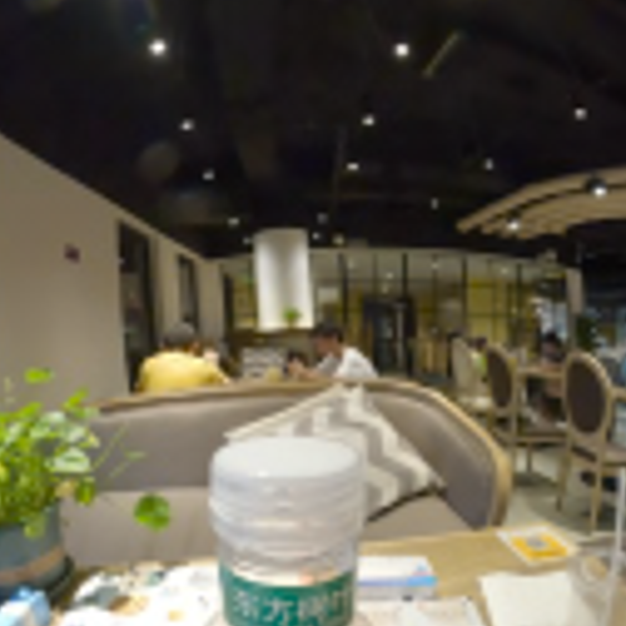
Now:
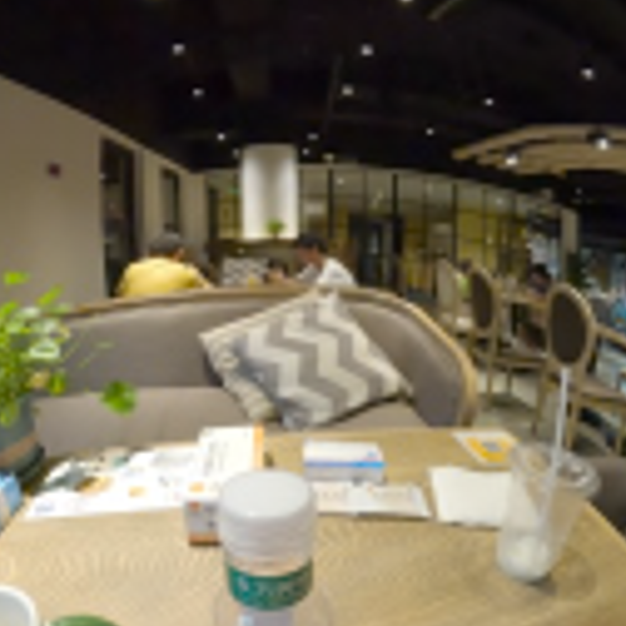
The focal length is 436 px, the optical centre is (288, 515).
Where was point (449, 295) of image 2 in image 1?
[465, 375]
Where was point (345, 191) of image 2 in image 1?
[356, 274]
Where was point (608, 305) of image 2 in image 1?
[618, 362]
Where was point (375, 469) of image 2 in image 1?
[425, 585]
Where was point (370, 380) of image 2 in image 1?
[400, 475]
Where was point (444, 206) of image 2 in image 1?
[453, 281]
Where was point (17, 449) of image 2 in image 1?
[44, 562]
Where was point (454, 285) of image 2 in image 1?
[470, 364]
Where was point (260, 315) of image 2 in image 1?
[287, 412]
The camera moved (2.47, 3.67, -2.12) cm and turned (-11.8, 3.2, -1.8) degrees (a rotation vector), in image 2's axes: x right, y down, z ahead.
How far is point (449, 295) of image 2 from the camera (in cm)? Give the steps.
Match in image 1: (465, 375)
Lens distortion: too large to triangulate
Depth ≈ 326.7 cm
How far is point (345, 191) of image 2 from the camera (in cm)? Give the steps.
Match in image 1: (356, 274)
Lens distortion: too large to triangulate
Depth ≈ 470.2 cm
